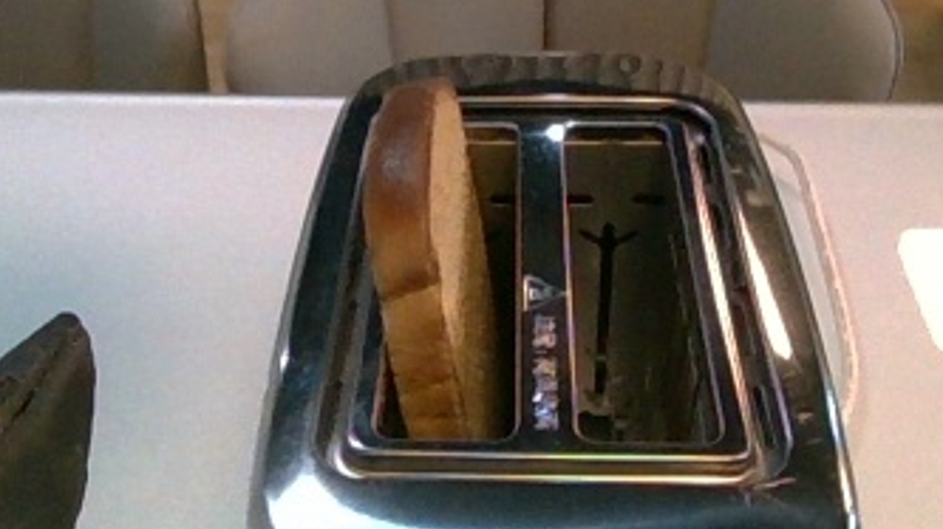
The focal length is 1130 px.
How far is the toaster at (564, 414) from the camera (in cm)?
30.3
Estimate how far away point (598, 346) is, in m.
0.47
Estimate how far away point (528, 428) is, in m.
0.30
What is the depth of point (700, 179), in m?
0.39
